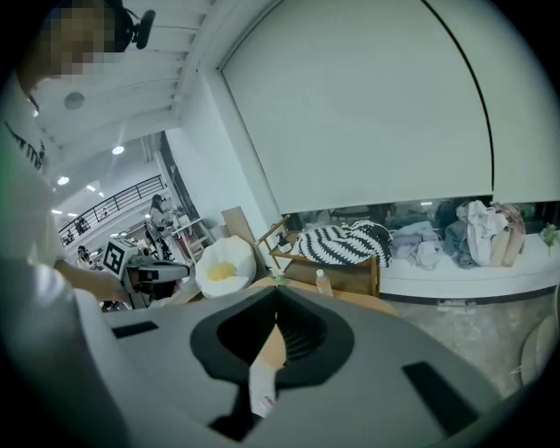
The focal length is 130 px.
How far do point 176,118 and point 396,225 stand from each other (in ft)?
11.00

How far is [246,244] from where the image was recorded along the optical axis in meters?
1.73

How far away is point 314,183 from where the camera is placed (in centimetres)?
105.7

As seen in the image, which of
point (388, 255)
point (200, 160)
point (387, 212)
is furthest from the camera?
point (200, 160)

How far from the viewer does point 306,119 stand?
2.702ft

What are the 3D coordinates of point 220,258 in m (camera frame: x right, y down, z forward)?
(-0.872, 0.501, 1.833)

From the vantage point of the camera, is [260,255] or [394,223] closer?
[394,223]

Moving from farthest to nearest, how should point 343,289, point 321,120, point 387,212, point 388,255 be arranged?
point 387,212
point 321,120
point 343,289
point 388,255

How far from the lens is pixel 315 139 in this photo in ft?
2.85

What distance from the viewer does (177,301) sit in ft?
4.82

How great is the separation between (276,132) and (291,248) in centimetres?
97.3

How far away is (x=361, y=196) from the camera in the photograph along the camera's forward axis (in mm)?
866

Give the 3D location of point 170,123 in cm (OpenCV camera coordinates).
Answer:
(-182.3, -167.9, 152.8)

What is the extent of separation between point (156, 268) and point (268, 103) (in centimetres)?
132.5

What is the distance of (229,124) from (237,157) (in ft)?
1.20

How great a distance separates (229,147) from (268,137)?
393 millimetres

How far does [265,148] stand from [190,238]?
1968mm

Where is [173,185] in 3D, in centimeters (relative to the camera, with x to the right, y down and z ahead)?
(-458.7, -166.6, 479.4)

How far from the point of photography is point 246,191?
1312 mm

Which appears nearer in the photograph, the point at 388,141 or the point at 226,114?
the point at 388,141

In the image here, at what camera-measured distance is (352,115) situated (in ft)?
2.09

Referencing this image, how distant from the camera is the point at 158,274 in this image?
8.21 inches

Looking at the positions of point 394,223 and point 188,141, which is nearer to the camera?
point 394,223
